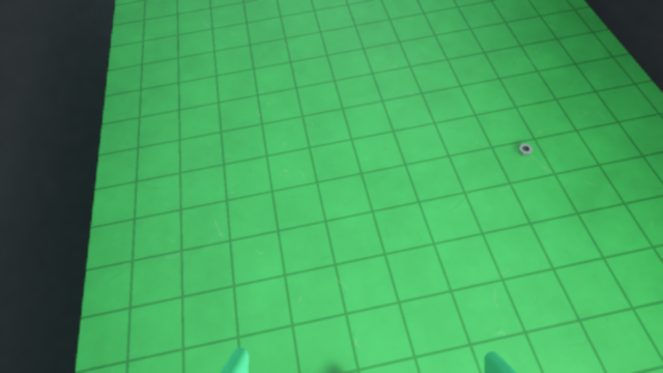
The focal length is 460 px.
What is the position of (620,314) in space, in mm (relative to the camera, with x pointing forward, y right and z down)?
(424, 264, 117)

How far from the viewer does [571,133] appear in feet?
1.78

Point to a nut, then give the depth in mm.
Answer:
(526, 148), 531 mm

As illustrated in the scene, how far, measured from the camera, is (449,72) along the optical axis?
2.004 feet

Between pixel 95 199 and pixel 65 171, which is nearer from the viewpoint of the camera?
pixel 95 199

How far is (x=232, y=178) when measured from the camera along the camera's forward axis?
0.54 meters

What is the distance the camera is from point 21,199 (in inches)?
32.89

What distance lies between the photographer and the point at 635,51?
2.225 feet

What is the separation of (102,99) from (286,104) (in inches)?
35.96

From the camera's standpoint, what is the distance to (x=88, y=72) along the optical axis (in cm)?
123.7

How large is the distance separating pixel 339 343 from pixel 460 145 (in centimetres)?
26.7

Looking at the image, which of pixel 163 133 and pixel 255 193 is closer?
pixel 255 193

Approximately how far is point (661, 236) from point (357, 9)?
1.602 ft

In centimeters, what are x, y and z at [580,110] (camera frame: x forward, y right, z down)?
(56.0, 30.2, -9.2)

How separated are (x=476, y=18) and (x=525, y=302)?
0.42 metres

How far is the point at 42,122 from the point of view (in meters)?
0.96

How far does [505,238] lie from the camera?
0.47m

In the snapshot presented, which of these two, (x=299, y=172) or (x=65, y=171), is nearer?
(x=299, y=172)
